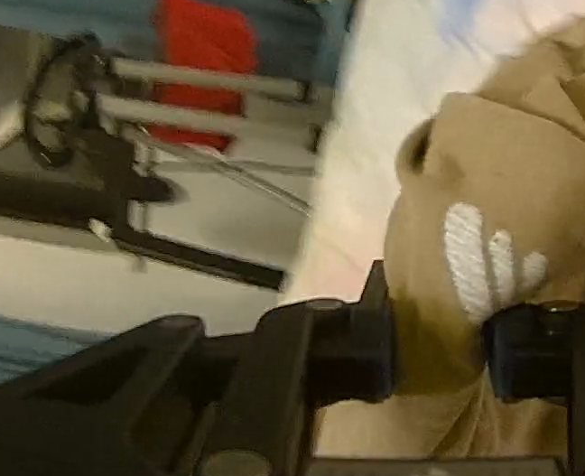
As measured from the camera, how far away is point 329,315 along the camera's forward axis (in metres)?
0.101

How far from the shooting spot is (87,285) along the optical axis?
186.0cm

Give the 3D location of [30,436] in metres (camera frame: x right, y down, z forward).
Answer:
(-0.029, 0.022, 0.067)

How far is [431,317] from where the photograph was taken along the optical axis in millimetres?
116

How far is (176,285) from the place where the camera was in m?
1.899

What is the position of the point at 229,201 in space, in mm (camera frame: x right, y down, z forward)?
(-170, -94, 1810)

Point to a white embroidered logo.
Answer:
[486,262]

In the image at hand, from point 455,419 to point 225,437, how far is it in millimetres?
69

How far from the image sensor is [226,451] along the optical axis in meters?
0.067

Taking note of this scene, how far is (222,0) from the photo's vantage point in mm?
1483

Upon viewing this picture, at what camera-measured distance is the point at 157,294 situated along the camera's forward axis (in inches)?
74.87

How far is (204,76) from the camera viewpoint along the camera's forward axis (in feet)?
4.230
